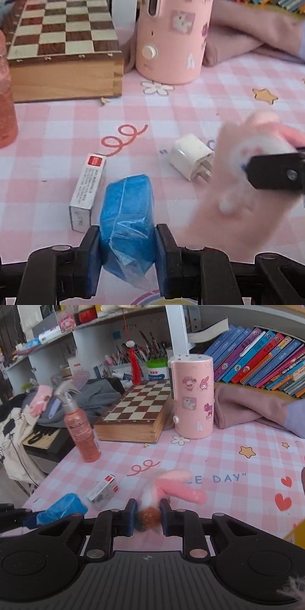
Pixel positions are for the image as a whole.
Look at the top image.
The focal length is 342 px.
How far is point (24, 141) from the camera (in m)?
0.314
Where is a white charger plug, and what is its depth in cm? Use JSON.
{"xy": [192, 157], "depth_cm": 28.1}
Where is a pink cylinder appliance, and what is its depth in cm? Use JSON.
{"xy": [176, 14], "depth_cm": 34.6}
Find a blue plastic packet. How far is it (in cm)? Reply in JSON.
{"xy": [126, 217], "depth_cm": 13.2}
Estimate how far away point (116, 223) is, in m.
0.130
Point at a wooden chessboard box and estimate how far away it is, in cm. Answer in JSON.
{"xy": [66, 43], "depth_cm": 36.7}
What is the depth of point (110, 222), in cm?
13.1
